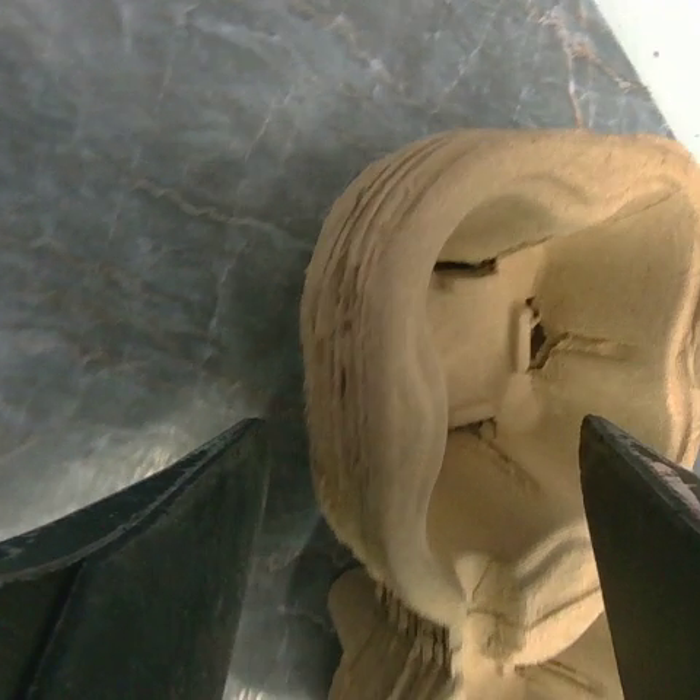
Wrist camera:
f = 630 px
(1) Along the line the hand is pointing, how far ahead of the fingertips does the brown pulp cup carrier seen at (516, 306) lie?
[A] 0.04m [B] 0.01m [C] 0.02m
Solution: A
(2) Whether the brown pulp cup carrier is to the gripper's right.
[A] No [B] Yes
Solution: B
